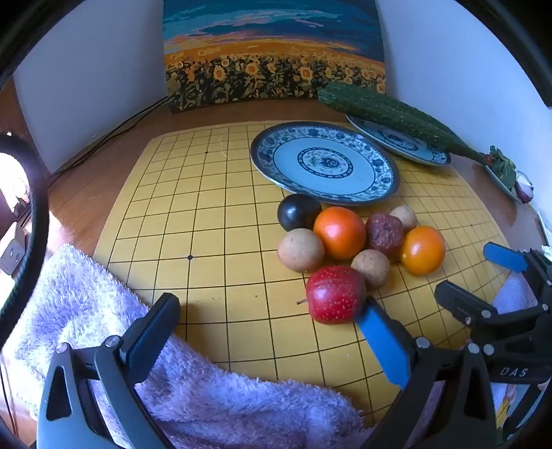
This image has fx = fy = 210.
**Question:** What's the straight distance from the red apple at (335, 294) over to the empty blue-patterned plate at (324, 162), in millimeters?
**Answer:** 149mm

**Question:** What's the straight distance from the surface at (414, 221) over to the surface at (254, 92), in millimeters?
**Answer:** 369mm

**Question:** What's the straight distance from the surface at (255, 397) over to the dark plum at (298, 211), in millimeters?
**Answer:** 106mm

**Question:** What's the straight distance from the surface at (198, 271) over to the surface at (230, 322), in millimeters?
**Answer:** 40mm

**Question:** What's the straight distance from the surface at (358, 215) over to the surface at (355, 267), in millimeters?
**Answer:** 63mm

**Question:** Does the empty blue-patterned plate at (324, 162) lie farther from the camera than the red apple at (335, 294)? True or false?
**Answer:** true

